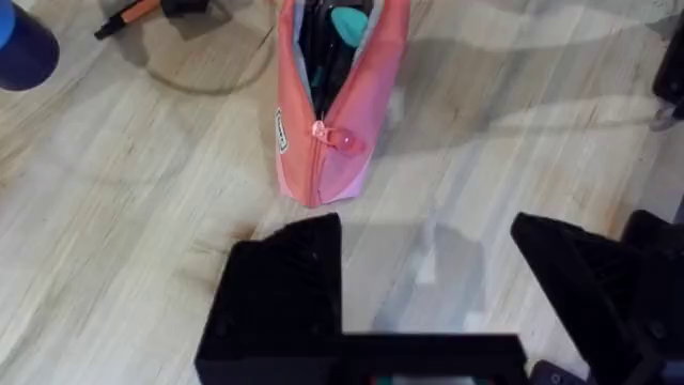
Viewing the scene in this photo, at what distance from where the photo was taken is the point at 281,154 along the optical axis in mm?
340

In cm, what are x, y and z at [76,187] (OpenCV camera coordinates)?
(-25.2, -0.8, 37.3)

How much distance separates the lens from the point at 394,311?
363 millimetres

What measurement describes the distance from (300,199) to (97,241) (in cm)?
19.8

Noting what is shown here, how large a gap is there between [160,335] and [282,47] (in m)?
0.27

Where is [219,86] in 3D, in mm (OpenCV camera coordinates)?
(-121, -112, 394)

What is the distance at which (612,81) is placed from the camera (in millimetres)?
409

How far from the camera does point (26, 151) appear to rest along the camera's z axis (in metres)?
0.38

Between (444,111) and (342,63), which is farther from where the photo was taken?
(444,111)

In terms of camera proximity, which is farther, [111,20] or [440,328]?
[111,20]

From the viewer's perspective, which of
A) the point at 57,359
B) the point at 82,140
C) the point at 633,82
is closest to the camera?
the point at 57,359

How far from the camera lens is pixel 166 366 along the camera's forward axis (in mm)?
349

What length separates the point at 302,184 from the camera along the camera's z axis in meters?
0.33

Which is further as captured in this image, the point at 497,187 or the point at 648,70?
the point at 648,70

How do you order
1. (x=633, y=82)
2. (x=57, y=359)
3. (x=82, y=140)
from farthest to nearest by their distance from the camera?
(x=633, y=82) > (x=82, y=140) > (x=57, y=359)

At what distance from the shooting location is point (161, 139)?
15.09 inches

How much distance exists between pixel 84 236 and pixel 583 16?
55.6 centimetres

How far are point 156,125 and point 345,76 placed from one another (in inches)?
7.59

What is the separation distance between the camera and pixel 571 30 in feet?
1.37

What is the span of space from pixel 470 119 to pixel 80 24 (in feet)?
1.35

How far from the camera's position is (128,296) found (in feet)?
1.17

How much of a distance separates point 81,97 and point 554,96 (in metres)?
0.48

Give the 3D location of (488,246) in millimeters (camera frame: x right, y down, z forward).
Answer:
(145, 48, 376)
